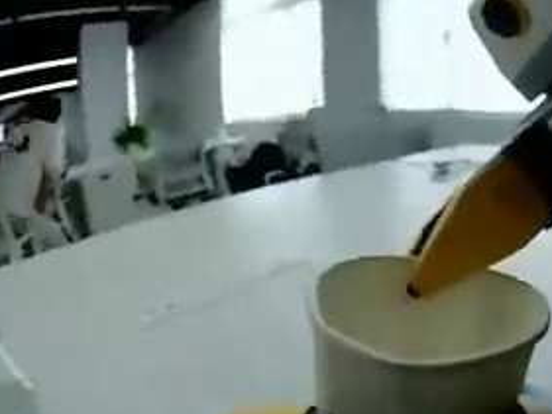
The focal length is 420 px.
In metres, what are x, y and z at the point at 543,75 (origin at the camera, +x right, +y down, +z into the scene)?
(0.121, -0.065, 0.160)

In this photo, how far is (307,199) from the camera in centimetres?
110.1

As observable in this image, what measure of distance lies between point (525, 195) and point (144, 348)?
0.469 m

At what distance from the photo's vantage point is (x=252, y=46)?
4.011m

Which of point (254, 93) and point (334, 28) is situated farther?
point (254, 93)

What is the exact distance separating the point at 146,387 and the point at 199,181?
3.200 meters

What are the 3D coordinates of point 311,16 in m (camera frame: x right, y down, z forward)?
(0.216, -1.620, 3.315)

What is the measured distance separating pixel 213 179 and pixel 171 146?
452 millimetres

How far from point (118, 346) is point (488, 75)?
97.95 inches

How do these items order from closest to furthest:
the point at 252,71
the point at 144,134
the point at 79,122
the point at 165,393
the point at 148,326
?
the point at 165,393, the point at 148,326, the point at 144,134, the point at 252,71, the point at 79,122

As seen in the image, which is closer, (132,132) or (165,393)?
(165,393)

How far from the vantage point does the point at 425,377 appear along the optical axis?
0.233ft

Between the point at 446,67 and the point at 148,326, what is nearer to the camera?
the point at 148,326

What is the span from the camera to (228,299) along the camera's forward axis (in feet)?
1.898

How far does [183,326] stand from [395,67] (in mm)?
2687

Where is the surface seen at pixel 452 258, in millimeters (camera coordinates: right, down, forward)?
(53, 15, 117)

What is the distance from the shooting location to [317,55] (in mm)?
3351

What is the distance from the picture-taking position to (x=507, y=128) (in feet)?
7.180

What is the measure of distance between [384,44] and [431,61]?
1.387ft

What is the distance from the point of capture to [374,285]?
0.407 feet

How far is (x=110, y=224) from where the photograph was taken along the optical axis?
3070mm

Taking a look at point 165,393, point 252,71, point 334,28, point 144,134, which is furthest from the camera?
point 252,71

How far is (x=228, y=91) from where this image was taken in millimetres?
4452
